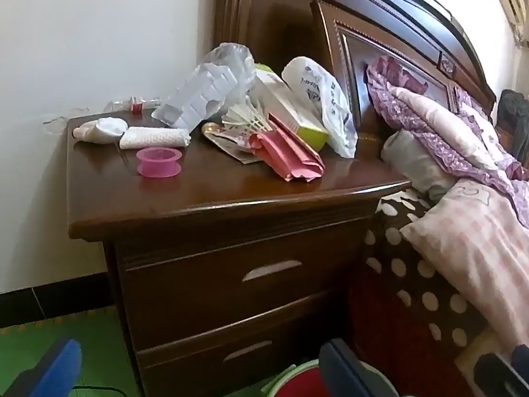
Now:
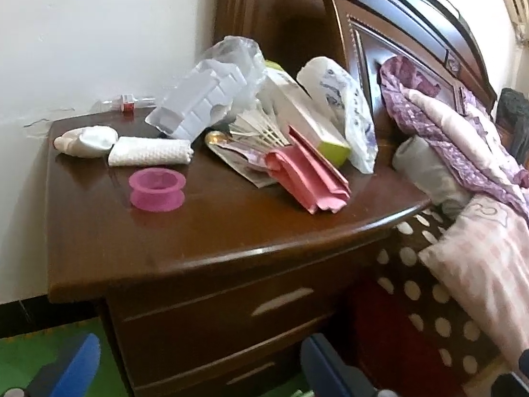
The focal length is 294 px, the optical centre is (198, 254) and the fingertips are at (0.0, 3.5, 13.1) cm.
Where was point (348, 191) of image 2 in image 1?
[320, 164]
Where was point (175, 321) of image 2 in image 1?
[174, 277]
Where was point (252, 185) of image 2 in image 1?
[239, 163]
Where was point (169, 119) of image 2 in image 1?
[171, 114]
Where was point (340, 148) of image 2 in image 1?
[318, 133]
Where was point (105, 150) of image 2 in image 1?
[117, 137]
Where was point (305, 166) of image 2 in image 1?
[283, 144]
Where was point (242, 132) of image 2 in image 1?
[232, 122]
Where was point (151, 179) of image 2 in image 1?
[154, 154]
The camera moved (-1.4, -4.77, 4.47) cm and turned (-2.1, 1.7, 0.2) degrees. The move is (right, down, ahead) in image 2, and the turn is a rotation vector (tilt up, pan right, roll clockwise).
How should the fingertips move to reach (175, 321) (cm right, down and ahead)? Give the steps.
Match in image 1: (174, 277)
Lens distortion: small
With the camera's turn undone = (174, 277) rotated by (2.1, -1.7, -0.2) degrees = (165, 266)
Parallax in y = 266 - 321 = -55 px
Pixels from centre = 266 - 254 = 12 px
Depth = (focal length * move down - pixels from centre * move ahead) / parallax = (294 * (-4.77) - 12 * 4.47) / (-55) = (-1402.38 - 53.64) / (-55) = -1456.02 / (-55) = 26.5 cm
Right of the camera = (x - centre x) * depth / focal length = (175 - 198) * 26.5 / 294 = -2.1 cm
Down from the camera = (y - centre y) * depth / focal length = (321 - 254) * 26.5 / 294 = 6.0 cm
From the fingertips = (right, down, depth) - fingertips = (-2.1, 6.0, 26.5) - (0.0, 3.5, 13.1) = (-2.1, 2.5, 13.4) cm
Would closing now pinch that exact spot? no
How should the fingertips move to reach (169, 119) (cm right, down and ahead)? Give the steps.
Match in image 1: (171, 114)
Lens distortion: too large to triangulate
Depth by eye: about 30.8 cm
Right of the camera: about -3.3 cm
Down from the camera: about -15.3 cm
From the fingertips = (right, down, depth) - fingertips = (-3.3, -15.3, 30.8) - (0.0, 3.5, 13.1) = (-3.3, -18.8, 17.7) cm
Would closing now pinch that exact spot? no
